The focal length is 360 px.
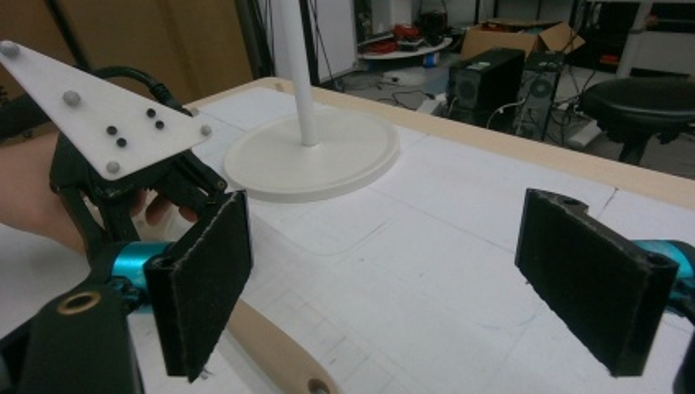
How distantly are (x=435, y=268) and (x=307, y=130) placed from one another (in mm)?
227

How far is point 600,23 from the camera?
219.4 cm

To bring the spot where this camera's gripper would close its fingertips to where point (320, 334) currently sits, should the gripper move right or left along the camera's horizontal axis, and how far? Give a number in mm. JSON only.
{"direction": "left", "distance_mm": 26}

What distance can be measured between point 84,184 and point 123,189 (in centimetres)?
2.1

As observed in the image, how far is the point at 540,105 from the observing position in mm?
1578

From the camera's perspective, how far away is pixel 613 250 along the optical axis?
0.070m

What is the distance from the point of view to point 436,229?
0.293 m

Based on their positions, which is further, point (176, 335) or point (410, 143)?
point (410, 143)

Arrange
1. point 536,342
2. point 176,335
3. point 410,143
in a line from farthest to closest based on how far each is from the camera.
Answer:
point 410,143
point 536,342
point 176,335

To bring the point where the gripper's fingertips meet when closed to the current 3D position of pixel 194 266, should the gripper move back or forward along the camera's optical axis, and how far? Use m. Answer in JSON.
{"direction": "back", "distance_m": 0.039}

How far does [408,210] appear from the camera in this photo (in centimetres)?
31.8

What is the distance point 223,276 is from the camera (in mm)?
84

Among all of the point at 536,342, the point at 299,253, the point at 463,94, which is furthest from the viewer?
the point at 463,94

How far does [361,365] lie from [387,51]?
2.800 m

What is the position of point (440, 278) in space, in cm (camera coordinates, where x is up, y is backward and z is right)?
(-5.8, -25.1, 6.5)

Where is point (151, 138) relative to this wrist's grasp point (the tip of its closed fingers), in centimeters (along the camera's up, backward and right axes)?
(3.7, -7.6, -11.3)

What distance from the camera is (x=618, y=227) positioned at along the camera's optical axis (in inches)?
10.67

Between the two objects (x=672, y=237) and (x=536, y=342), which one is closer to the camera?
(x=536, y=342)

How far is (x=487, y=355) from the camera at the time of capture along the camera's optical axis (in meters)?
0.200

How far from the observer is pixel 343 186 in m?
0.348

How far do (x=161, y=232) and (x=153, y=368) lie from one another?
13.3 centimetres

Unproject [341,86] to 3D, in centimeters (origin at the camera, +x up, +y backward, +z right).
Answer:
(80.0, -258.9, -3.9)

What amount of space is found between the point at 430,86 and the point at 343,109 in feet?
6.713

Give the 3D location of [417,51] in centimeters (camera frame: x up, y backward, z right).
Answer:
(108.1, -265.9, 52.4)

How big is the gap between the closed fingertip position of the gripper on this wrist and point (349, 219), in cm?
20.6

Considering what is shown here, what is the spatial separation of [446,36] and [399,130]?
2.749 m

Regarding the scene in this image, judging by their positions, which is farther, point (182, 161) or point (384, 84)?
point (384, 84)
